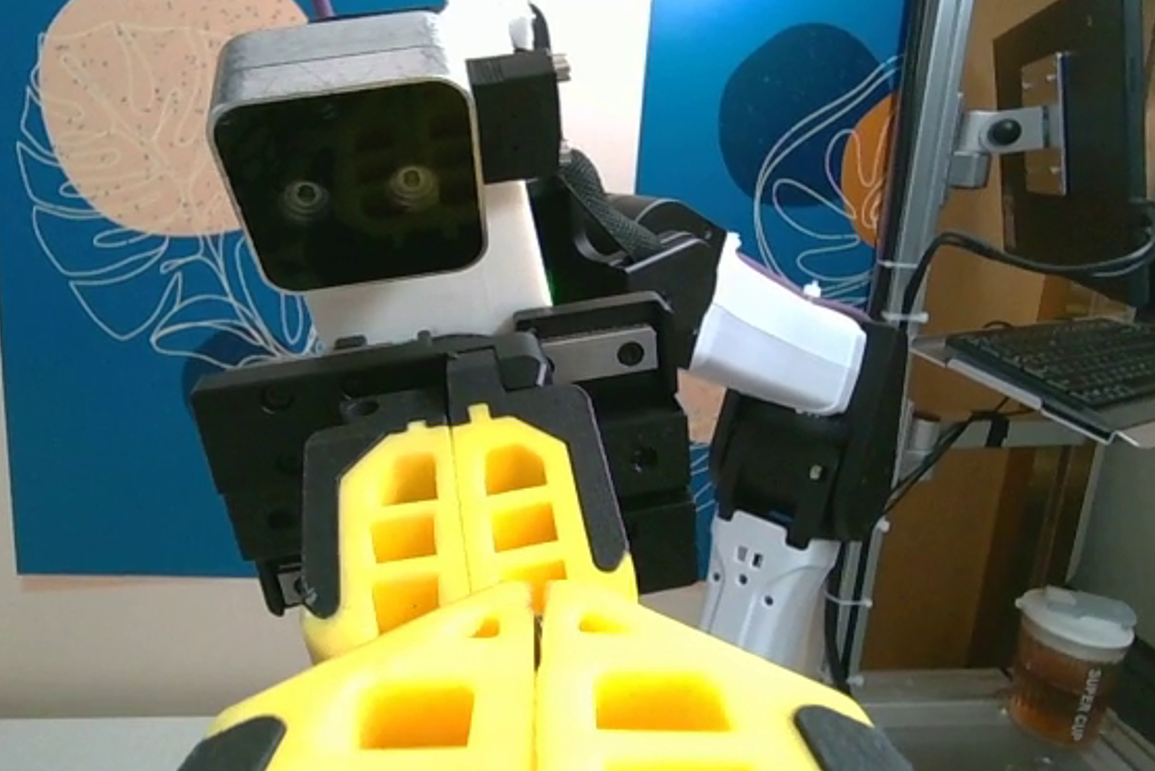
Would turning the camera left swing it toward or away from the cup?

away from

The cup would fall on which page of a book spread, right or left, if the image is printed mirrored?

left

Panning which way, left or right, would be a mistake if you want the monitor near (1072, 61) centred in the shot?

left

